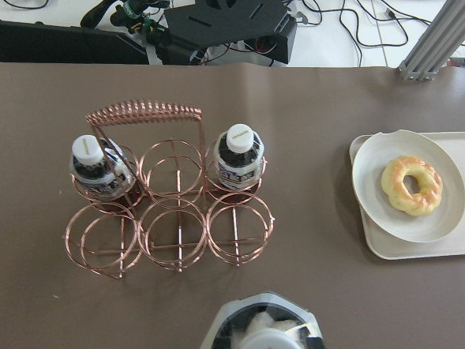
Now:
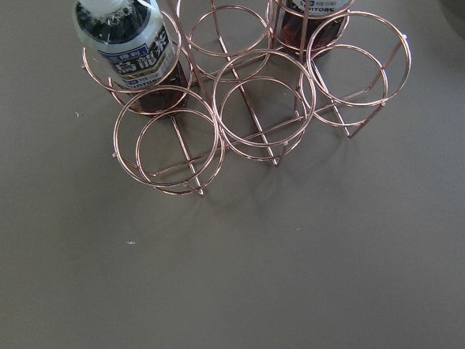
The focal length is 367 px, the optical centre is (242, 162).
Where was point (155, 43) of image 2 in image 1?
[113, 182]
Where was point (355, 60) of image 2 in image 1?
[261, 215]
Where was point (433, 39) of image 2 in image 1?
[318, 217]
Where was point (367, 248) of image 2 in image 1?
out of view
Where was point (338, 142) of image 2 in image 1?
[230, 269]
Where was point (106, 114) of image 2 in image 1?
[79, 197]
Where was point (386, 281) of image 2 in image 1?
out of view
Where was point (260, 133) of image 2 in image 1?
[178, 245]
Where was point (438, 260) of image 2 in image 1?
out of view
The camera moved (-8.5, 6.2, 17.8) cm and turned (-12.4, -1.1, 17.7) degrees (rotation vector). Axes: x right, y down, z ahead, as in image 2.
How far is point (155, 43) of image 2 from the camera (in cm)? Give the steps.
Match in image 1: (113, 182)
Lens distortion: small
Without the rotation = (113, 182) rotated by (12.4, 1.1, -17.7) degrees = (121, 141)
Parallax in y = 141 − 43 = 98 px
Pixels from centre = 141 − 162 = -21 px
Depth = (focal length × move down − pixels from centre × move ahead) ÷ parallax = (367 × 6.2 − (-21) × 17.8) ÷ 98 = (2275.4 − (-373.8)) ÷ 98 = 2649.2 ÷ 98 = 27.0 cm
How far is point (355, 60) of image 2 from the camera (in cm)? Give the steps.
Match in image 1: (261, 215)
Lens distortion: small
Without the rotation = (261, 215) rotated by (12.4, 1.1, -17.7) degrees = (271, 127)
Parallax in x = 271 − 355 = -84 px
Pixels from centre = 271 − 242 = 29 px
Depth = (focal length × move right − pixels from centre × move ahead) ÷ parallax = (367 × (-8.5) − 29 × 17.8) ÷ (-84) = (-3119.5 − 516.2) ÷ (-84) = -3635.7 ÷ (-84) = 43.3 cm
